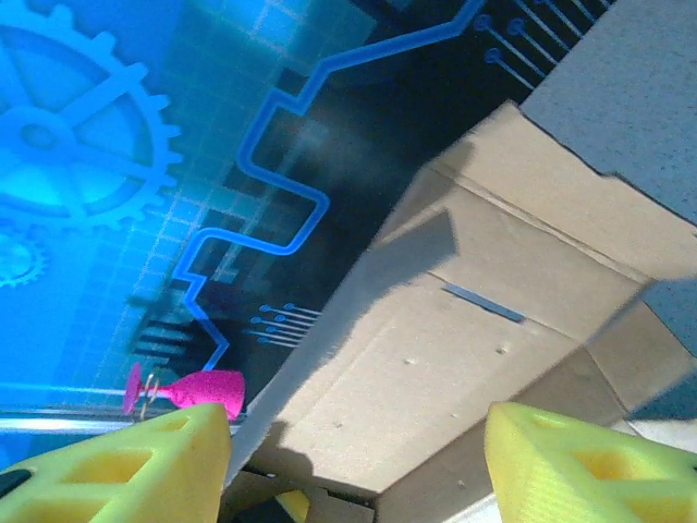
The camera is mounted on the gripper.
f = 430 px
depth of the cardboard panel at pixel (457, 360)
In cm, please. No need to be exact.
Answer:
29
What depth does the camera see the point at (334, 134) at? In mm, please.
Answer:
531
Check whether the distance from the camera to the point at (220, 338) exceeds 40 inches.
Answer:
no
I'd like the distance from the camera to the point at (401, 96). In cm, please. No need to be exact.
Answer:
51
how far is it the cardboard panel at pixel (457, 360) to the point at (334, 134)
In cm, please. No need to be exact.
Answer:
35
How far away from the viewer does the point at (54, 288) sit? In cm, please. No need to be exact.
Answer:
61
